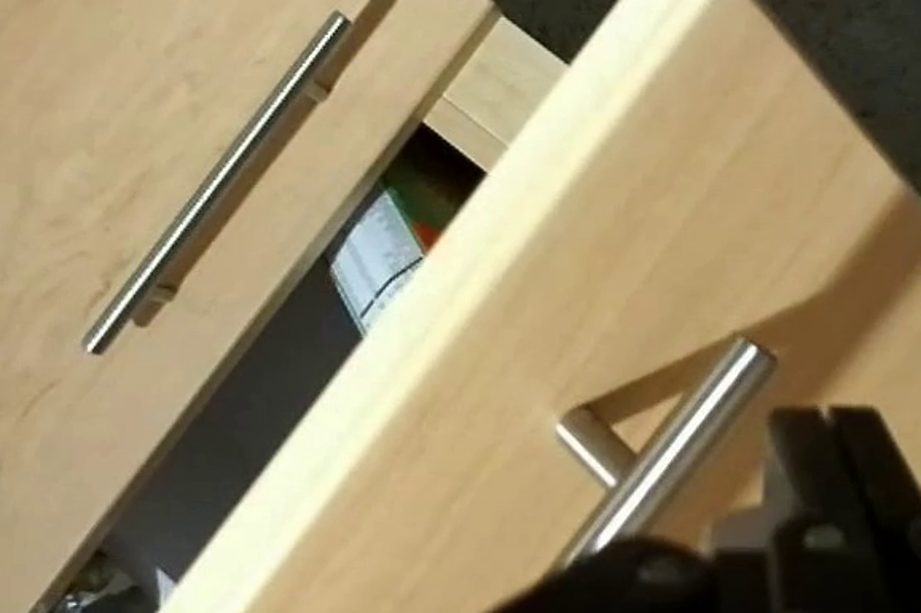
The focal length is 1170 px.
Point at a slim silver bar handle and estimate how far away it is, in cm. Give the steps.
Location: (300, 83)
Endpoints: (97, 354), (351, 24)
Apparent span = √((351 - 97)² + (354 - 24)²) = 416 px
Real span ≈ 20.2 cm
Depth = focal length · real span / apparent span = 1170 · 20.2 / 416 = 56.8 cm
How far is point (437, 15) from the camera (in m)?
0.576
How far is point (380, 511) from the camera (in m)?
0.222
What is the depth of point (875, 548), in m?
0.128
